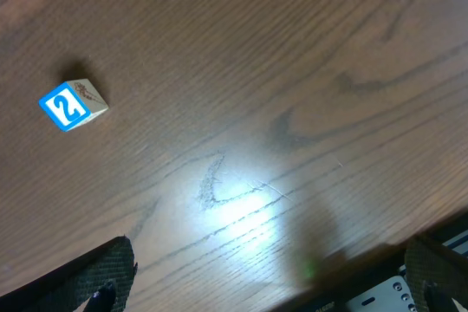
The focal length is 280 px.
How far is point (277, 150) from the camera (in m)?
0.270
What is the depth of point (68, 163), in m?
0.263
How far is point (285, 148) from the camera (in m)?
0.269
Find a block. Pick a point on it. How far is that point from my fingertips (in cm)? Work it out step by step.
Where the fingertips would meet: pixel (264, 258), depth ≈ 9.5 cm
Block: pixel (74, 103), depth ≈ 21.7 cm
Forward = object depth − fingertip depth = 21.7 − 9.5 = 12.2 cm
Right of the fingertips ≈ -14.8 cm
Down from the fingertips ≈ -7.5 cm
Total distance = √(forward² + right² + down²) = √(12.2² + (-14.8)² + (-7.5)²) = 20.6 cm
